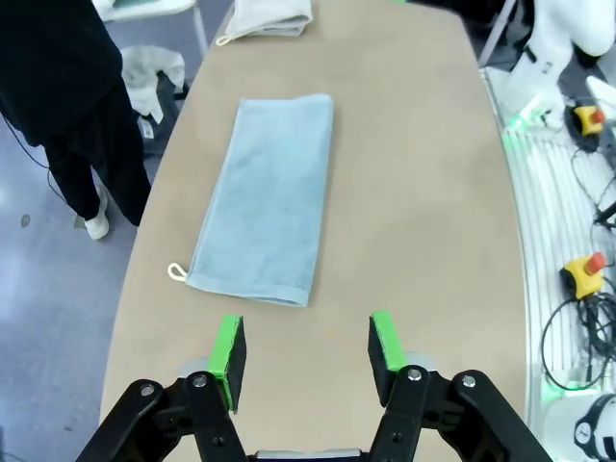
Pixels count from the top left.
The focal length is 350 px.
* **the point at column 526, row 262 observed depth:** 0.629 m
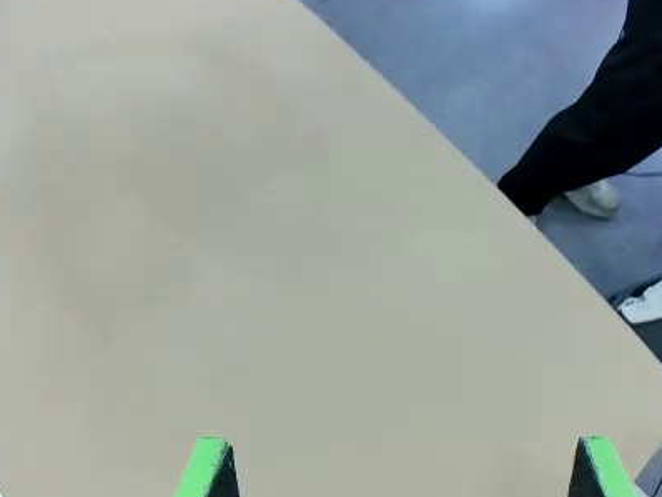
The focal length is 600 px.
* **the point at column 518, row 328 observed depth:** 0.587 m
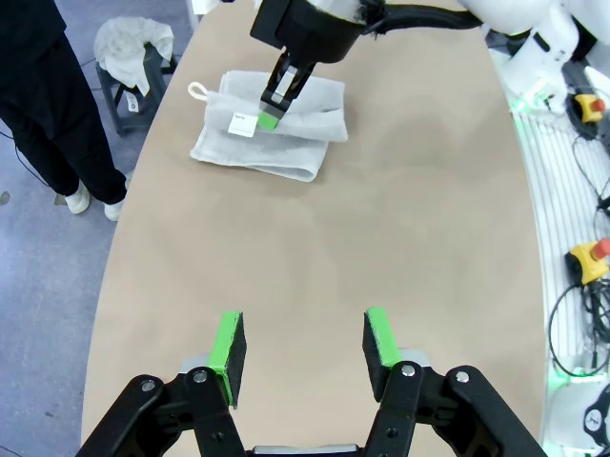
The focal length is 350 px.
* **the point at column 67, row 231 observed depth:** 1.297 m
